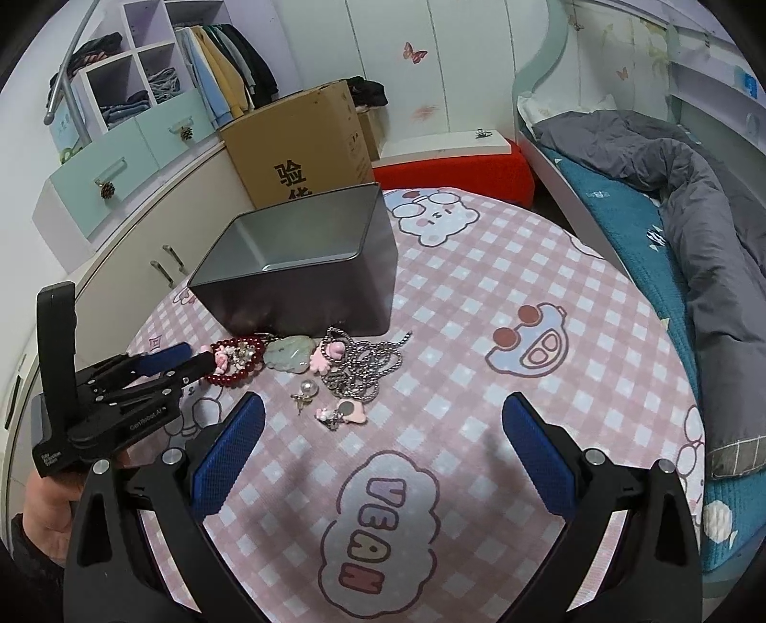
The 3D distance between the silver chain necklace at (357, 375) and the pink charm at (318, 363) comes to 2.8 cm.
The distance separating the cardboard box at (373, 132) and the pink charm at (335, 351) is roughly 131.7 cm.
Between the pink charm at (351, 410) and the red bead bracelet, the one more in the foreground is the pink charm.
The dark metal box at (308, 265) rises 6.6 cm from the table.
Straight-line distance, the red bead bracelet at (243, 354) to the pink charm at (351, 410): 9.9 cm.
